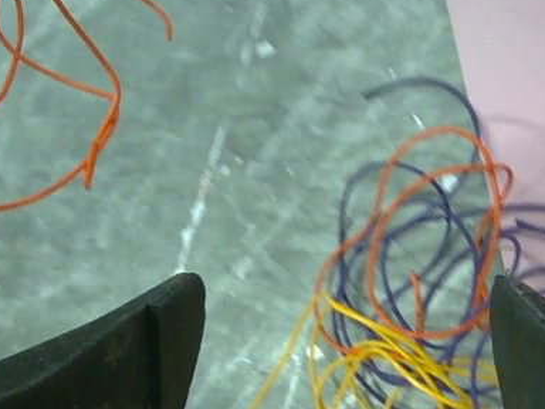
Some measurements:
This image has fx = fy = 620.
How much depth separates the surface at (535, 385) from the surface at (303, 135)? Around 17.9 cm, I think.
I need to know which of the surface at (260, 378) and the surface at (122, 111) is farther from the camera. Farther: the surface at (122, 111)
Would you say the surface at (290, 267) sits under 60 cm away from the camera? yes
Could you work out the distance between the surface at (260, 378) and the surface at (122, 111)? 15.9 cm or so.
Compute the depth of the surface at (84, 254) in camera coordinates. Estimated at 35.1 cm.
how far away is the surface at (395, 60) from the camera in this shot 26.0 cm.
